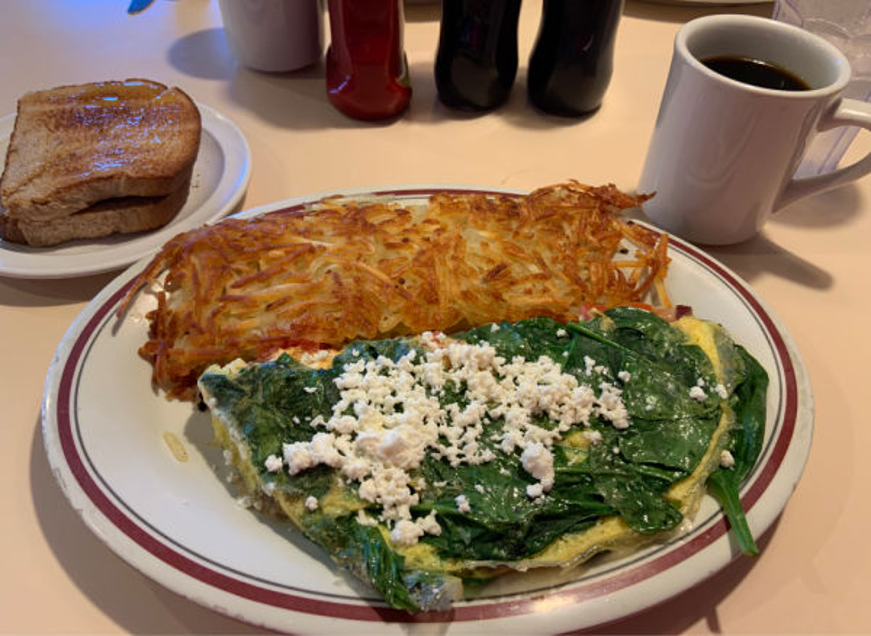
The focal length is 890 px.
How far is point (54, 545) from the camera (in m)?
0.342
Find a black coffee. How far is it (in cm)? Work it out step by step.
Pixel: (755, 73)
Edges: (701, 60), (809, 86)
Size in pixels = √((809 - 701)² + (86 - 60)²) = 111 px
Physical size ≈ 5.5 cm
Distance = focal length · physical size / size in pixels = 890 · 5.5 / 111 = 44.1 cm
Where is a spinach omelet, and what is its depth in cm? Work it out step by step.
Pixel: (495, 446)
Edges: (234, 463), (761, 424)
Size in pixels = √((761 - 234)² + (463 - 424)²) = 528 px
Physical size ≈ 19.5 cm
Distance = focal length · physical size / size in pixels = 890 · 19.5 / 528 = 32.9 cm
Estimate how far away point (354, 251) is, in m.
0.398
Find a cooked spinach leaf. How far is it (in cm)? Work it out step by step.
Pixel: (742, 449)
Edges: (741, 549), (752, 357)
Size in pixels = √((752 - 741)² + (549 - 357)²) = 192 px
Physical size ≈ 7.3 cm
Distance = focal length · physical size / size in pixels = 890 · 7.3 / 192 = 33.8 cm
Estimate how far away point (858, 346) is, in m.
0.427
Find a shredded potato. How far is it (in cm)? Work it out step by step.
Pixel: (389, 273)
Edges: (119, 312), (664, 238)
Size in pixels = √((664 - 119)² + (312 - 238)²) = 550 px
Physical size ≈ 24.6 cm
Distance = focal length · physical size / size in pixels = 890 · 24.6 / 550 = 39.8 cm
